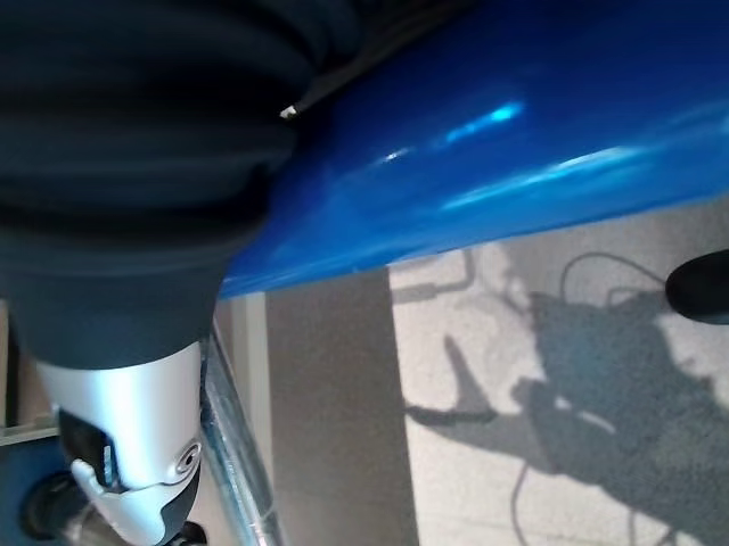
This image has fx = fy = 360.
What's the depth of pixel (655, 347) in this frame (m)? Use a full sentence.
The distance between the camera and pixel (655, 347) comes out to 0.374 metres.
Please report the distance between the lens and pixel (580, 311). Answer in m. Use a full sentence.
The z-distance from the camera to pixel (580, 311) is 0.408 metres.
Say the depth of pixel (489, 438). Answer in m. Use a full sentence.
Pixel (489, 438) has a depth from the camera of 0.442 metres.
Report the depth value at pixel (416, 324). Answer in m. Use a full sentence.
Looking through the camera, pixel (416, 324) is about 0.500 metres away.
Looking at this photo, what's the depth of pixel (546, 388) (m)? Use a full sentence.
The camera is separated from pixel (546, 388) by 0.419 metres.
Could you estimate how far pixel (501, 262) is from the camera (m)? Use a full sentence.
From the viewpoint of this photo, pixel (501, 262) is 0.450 metres away.
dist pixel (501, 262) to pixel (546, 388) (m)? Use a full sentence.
The segment joining pixel (501, 262) and pixel (546, 388) has a length of 0.157 metres.
